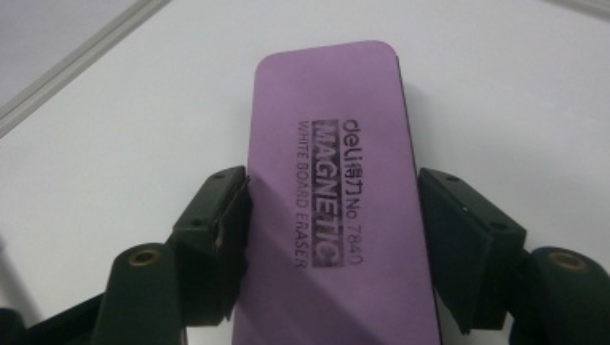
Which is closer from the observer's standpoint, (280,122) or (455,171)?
(280,122)

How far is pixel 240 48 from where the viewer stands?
0.571 ft

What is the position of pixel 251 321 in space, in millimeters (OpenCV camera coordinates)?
(-12, 34, 78)

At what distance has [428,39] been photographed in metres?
0.156

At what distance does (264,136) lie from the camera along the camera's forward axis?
98mm

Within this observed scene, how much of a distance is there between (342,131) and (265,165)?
0.89 inches

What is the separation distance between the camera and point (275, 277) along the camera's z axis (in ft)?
0.266

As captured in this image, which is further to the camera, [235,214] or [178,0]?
[178,0]

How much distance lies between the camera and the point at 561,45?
143mm

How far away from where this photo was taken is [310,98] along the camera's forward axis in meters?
0.101

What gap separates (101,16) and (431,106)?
0.694 feet

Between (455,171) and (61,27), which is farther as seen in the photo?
(61,27)

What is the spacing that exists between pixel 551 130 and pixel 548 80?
0.023m

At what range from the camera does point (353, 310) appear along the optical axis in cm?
7.6

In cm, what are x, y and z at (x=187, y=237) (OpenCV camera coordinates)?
(-2.3, 1.3, 6.7)

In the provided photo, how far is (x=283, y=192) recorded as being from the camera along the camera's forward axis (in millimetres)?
90

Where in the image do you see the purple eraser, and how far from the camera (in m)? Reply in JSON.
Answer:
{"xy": [334, 218], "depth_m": 0.084}

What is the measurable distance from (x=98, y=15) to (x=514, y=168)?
0.251m
